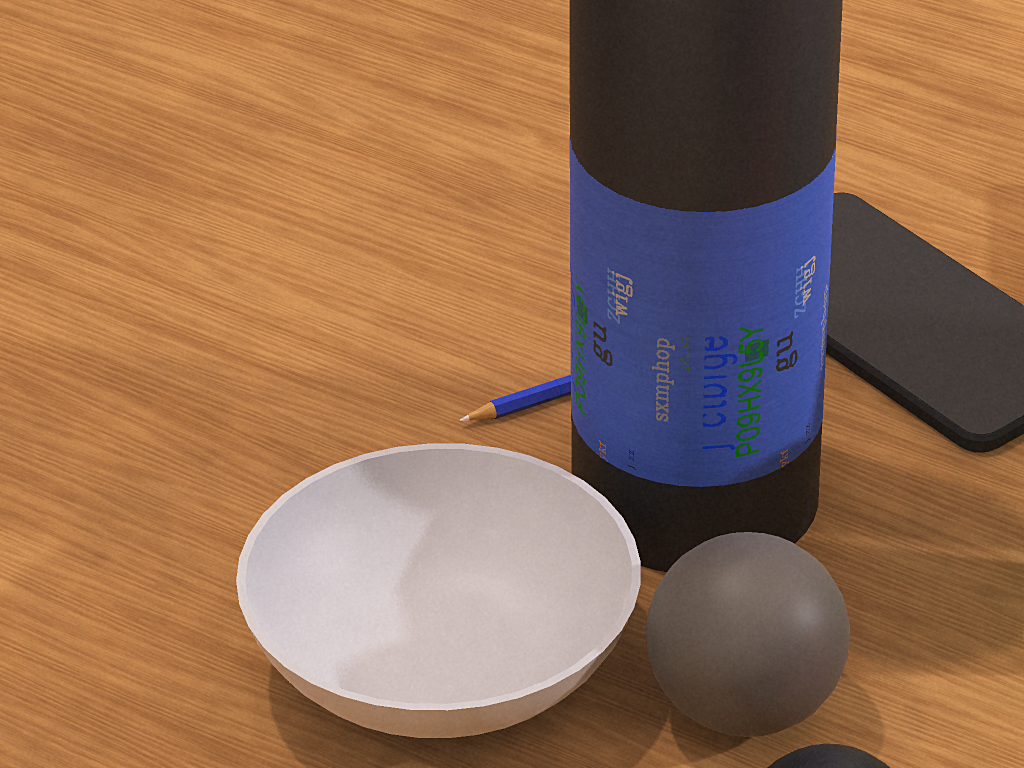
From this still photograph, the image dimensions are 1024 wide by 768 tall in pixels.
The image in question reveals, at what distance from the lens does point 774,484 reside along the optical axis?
4.250 ft

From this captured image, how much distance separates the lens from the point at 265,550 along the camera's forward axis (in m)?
1.27

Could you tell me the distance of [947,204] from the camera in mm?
1480

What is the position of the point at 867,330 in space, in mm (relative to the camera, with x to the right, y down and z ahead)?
(132, -20, 1404)

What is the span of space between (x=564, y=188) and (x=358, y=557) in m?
0.25

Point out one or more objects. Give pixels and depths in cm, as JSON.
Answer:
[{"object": "ball", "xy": [747, 634], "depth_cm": 120.3}]

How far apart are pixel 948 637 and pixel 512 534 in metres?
0.15

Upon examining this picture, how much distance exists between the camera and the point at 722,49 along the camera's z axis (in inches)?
46.28

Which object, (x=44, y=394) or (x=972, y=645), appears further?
(x=44, y=394)

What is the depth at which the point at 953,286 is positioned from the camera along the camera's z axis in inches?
56.10

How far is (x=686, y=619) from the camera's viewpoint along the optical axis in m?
1.21

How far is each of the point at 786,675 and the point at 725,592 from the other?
0.03 meters

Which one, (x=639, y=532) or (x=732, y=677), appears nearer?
(x=732, y=677)

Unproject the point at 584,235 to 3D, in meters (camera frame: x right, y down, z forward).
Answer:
(0.024, -0.049, 1.250)

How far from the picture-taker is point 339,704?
3.972ft

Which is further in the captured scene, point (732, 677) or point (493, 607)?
point (493, 607)

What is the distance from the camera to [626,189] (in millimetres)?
1219

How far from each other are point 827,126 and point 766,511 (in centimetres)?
15.0
